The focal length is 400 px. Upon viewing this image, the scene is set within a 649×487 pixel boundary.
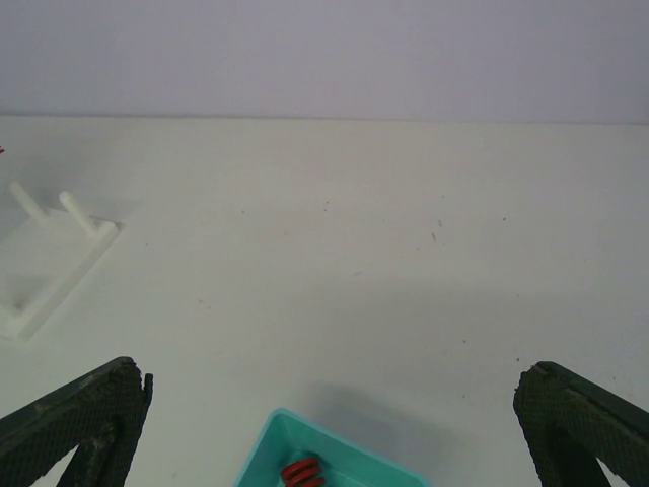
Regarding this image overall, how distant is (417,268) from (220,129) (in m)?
0.396

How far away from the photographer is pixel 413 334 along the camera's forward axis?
1.219 ft

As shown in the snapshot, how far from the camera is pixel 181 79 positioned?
0.582 meters

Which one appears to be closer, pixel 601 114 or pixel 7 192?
pixel 601 114

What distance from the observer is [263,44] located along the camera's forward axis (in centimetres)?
52.4

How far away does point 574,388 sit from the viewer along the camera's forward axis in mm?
76

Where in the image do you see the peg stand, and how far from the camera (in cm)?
[51, 259], 45.9 cm

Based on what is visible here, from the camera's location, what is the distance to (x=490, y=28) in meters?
0.463

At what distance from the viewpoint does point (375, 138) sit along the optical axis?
0.577 m

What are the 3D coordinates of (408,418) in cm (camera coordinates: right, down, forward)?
(6.7, 14.2, 32.3)

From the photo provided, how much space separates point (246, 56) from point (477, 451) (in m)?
0.529

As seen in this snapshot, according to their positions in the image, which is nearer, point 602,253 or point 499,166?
point 602,253

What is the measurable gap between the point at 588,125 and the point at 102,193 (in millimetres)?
689

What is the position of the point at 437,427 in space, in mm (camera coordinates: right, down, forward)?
(89, 146, 316)

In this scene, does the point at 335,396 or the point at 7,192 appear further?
the point at 7,192

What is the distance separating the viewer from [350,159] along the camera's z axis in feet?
1.805

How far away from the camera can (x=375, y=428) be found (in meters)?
0.320

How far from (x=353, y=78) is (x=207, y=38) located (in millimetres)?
203
